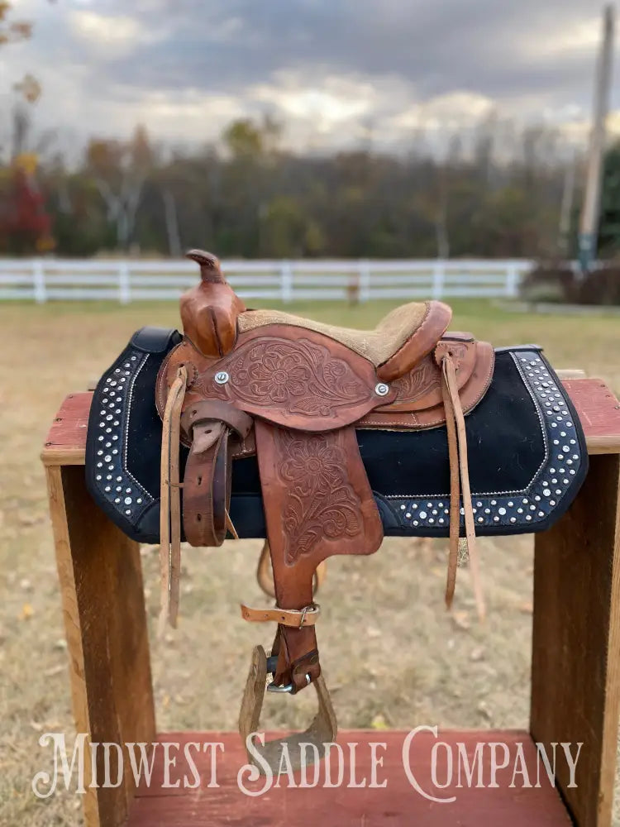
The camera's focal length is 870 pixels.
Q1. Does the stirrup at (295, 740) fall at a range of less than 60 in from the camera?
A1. Yep

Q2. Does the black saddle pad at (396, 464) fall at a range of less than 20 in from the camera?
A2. Nope

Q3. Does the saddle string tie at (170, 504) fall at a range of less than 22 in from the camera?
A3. Nope

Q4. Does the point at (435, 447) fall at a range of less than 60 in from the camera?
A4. Yep

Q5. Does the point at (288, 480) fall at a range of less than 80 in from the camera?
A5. Yep

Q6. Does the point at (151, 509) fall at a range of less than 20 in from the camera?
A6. Nope

